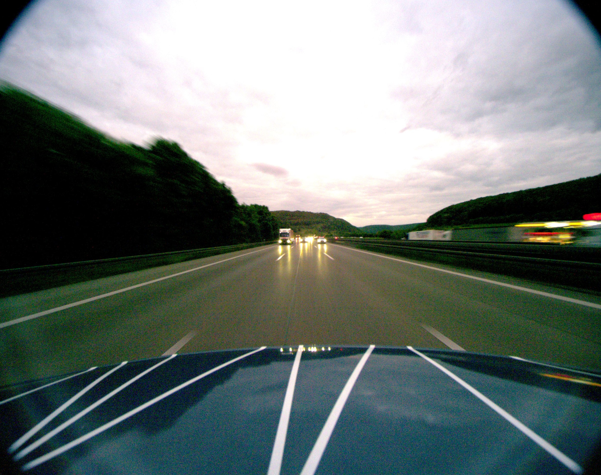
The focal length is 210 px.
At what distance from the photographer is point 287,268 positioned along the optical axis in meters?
11.4

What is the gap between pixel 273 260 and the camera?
51.3 feet

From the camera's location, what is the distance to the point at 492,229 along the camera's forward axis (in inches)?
1457

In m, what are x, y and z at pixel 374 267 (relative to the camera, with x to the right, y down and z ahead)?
(3.67, 1.40, 10.63)

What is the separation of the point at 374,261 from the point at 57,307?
44.0ft

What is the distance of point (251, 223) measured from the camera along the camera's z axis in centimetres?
5292

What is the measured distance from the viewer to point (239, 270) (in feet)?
36.6

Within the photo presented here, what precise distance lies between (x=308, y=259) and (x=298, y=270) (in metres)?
4.70

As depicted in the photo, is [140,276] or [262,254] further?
[262,254]

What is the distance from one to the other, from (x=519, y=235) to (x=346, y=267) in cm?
3954

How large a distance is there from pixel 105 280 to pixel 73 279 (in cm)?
279

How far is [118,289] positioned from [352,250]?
19208 mm

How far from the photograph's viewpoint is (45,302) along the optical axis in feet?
19.8

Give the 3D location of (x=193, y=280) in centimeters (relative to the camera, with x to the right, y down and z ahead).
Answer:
(-449, 167, 873)

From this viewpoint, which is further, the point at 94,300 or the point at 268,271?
the point at 268,271

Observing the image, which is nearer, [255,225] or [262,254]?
[262,254]

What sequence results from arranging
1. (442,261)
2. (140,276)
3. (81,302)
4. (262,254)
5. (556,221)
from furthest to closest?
(556,221), (262,254), (442,261), (140,276), (81,302)

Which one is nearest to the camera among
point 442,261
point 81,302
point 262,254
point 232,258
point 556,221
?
point 81,302

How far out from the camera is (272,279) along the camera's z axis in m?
8.47

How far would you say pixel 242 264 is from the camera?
1366 centimetres

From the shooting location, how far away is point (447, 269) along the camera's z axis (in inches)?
380

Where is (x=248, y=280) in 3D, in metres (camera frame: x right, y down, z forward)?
(-2.13, 1.61, 8.46)

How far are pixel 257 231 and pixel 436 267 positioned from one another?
171ft
